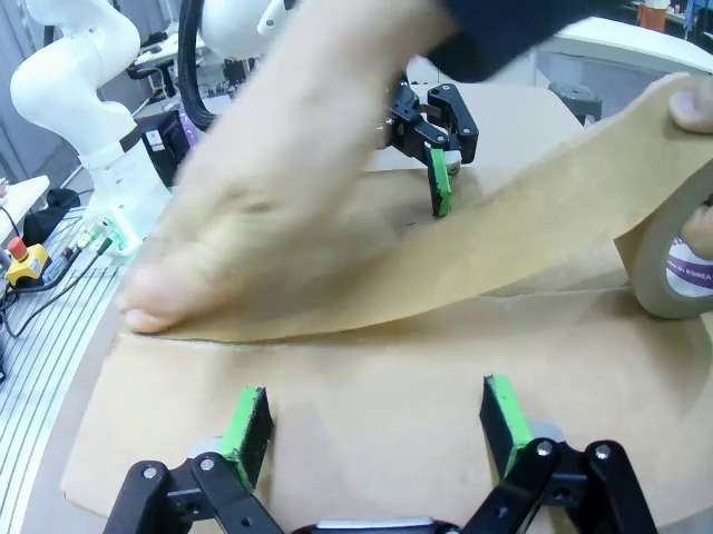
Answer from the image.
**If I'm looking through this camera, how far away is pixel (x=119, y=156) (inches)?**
20.7 in

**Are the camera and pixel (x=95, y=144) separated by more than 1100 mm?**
Nope

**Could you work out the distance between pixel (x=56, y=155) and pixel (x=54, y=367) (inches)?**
114.8 in

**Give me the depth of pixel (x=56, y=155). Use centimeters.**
241.9 cm

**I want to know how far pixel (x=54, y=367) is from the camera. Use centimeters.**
48.3 cm

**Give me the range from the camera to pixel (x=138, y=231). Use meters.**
0.612 m

